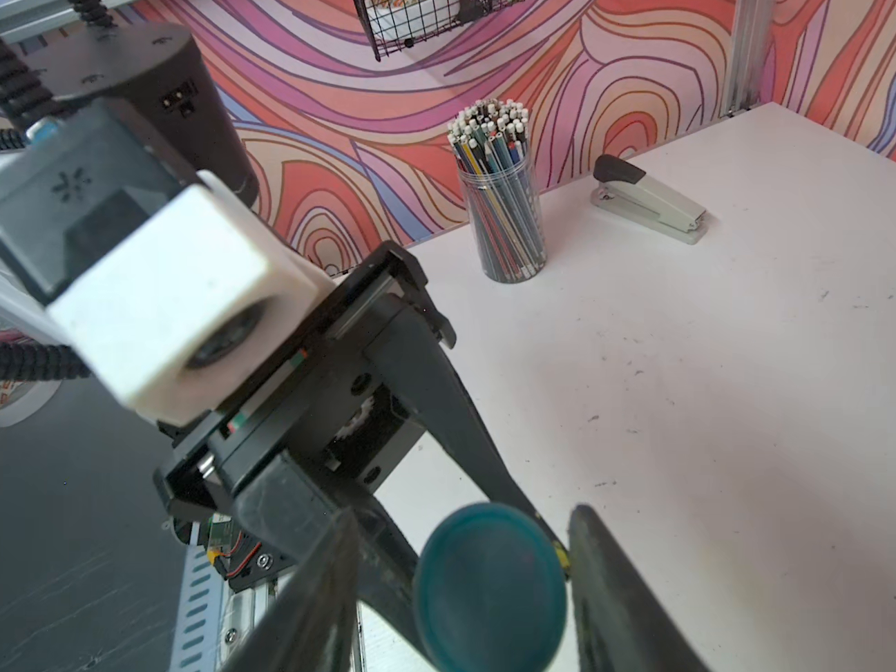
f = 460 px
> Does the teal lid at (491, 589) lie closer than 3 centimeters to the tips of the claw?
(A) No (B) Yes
B
